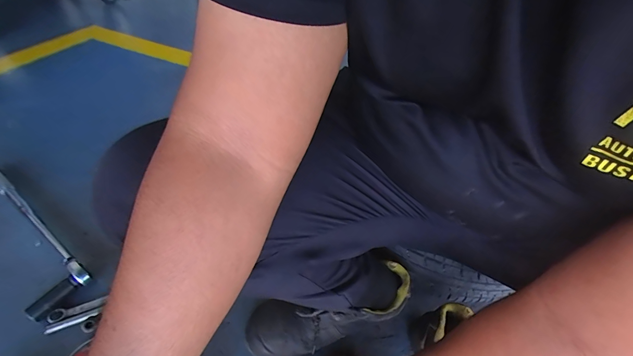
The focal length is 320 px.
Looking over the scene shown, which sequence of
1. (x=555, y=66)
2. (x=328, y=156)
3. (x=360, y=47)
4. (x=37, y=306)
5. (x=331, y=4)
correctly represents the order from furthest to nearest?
(x=37, y=306) > (x=328, y=156) > (x=360, y=47) > (x=331, y=4) > (x=555, y=66)

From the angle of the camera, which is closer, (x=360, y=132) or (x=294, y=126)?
(x=294, y=126)

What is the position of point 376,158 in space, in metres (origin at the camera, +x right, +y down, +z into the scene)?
(0.068, -0.022, 0.354)

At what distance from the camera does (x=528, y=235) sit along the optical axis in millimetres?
262

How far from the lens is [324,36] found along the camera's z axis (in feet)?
0.628

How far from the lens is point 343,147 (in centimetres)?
32.9

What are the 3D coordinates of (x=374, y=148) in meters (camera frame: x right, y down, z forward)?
(0.063, -0.032, 0.343)

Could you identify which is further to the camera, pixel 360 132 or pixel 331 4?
pixel 360 132

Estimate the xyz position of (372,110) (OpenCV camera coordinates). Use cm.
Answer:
(5.1, -6.2, 28.9)

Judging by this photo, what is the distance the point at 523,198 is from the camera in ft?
0.796

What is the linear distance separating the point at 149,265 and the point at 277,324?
349mm

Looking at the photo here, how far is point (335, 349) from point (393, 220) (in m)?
0.320

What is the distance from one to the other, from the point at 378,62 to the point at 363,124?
10.5 centimetres

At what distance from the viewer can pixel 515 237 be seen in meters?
0.272

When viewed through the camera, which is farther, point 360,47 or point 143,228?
point 360,47

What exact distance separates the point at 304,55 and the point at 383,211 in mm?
200

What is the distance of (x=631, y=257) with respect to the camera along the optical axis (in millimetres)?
181

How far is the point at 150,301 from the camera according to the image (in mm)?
191

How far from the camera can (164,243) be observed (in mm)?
190

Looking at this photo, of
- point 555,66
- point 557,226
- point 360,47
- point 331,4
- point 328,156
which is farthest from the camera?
point 328,156

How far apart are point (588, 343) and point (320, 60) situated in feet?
0.840

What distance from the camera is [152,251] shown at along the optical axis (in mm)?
191

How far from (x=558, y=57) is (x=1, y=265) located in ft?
3.443
